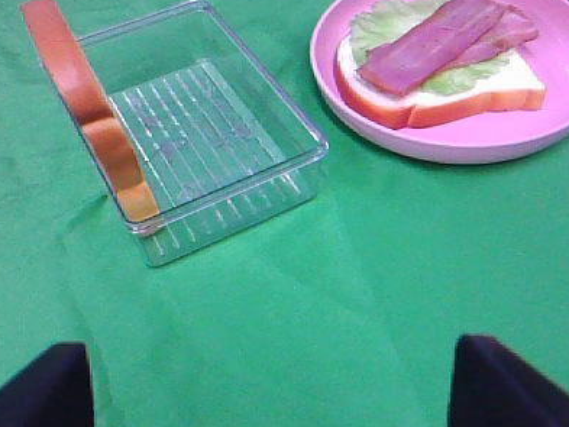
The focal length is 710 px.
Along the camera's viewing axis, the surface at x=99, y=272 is 44cm out.
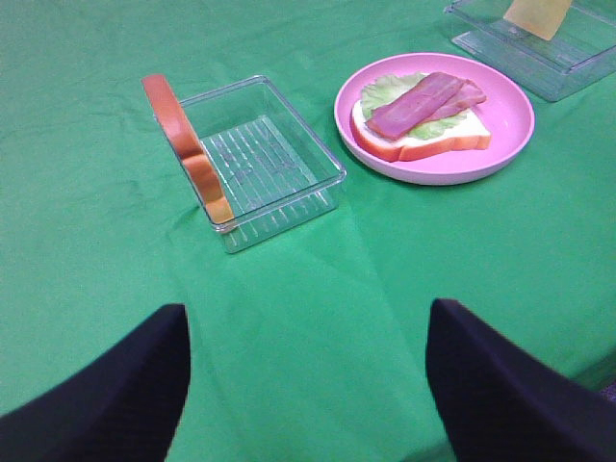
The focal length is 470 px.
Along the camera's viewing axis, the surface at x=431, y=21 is 70cm out.
